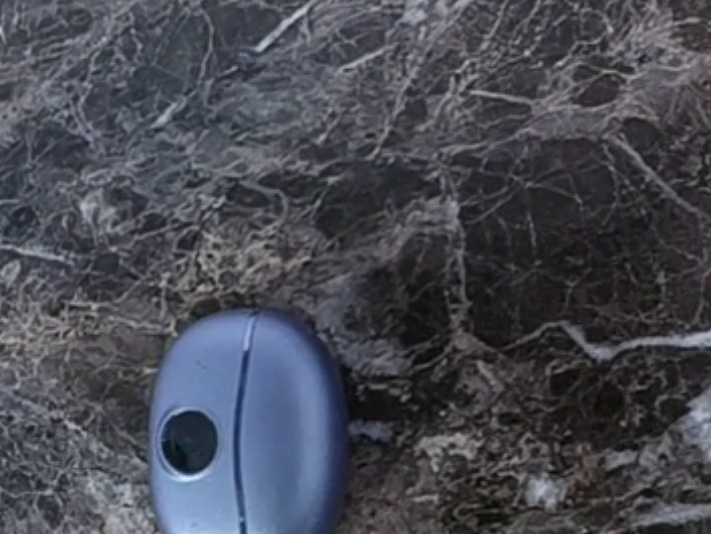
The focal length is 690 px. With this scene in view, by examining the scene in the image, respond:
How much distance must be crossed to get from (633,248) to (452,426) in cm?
6.3

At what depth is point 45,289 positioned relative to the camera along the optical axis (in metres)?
0.20

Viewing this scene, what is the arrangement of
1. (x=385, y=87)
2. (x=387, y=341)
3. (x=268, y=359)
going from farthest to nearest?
(x=385, y=87) → (x=387, y=341) → (x=268, y=359)

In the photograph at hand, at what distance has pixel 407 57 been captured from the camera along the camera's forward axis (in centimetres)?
19.2

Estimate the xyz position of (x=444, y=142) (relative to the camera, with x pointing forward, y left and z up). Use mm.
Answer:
(182, -24, 33)

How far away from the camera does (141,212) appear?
0.20m

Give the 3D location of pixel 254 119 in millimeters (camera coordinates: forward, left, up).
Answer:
(198, 29, 43)

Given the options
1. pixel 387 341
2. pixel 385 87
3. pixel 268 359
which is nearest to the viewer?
pixel 268 359

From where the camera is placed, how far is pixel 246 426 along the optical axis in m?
0.15

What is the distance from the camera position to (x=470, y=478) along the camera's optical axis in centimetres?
15.7

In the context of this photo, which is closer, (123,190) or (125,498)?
(125,498)

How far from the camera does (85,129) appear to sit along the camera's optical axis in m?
0.21

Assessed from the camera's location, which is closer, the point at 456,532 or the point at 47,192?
the point at 456,532

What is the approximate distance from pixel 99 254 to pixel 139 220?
16 millimetres

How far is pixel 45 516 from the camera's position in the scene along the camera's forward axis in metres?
0.18

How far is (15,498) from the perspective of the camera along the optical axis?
7.16 inches

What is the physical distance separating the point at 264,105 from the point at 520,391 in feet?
0.35

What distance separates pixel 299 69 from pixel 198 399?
0.10 meters

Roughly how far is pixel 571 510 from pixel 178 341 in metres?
0.10

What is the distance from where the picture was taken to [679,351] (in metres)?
0.15

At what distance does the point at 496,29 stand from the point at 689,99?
0.06 m

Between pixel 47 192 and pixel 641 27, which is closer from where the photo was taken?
pixel 641 27

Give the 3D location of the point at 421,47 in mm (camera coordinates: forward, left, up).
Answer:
(192, -20, 63)
